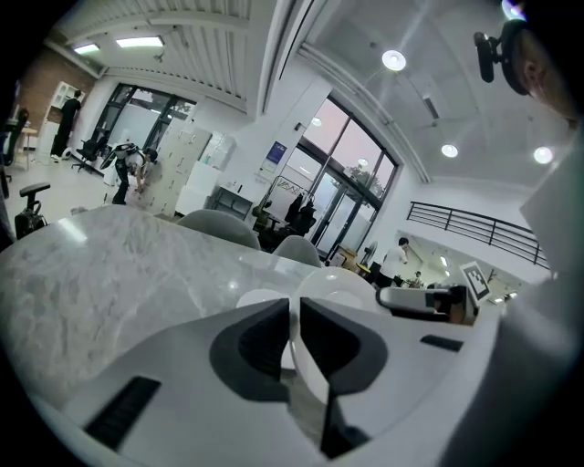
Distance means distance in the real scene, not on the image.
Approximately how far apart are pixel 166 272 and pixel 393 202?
5509mm

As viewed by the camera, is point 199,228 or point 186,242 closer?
point 186,242

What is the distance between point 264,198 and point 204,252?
2.81m

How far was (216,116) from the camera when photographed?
7.063ft

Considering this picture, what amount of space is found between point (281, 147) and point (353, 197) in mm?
2608

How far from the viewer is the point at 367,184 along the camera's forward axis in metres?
4.05

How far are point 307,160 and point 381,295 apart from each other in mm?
3711

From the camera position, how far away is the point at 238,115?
2289 millimetres

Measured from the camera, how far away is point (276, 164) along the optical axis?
2.84 meters

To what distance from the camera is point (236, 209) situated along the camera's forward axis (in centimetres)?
271.9

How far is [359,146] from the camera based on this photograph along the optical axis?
363.2 cm

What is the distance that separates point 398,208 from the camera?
13.918 ft

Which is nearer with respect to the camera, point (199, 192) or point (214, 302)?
point (214, 302)

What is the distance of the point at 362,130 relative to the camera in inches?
139.08

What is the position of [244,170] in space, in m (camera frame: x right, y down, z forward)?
(-1.025, -1.300, 2.656)

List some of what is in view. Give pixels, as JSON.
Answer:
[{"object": "held plate", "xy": [343, 285]}]

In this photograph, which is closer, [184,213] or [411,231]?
[184,213]

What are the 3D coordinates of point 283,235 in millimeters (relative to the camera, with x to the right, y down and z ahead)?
(-150, 59, 2120)
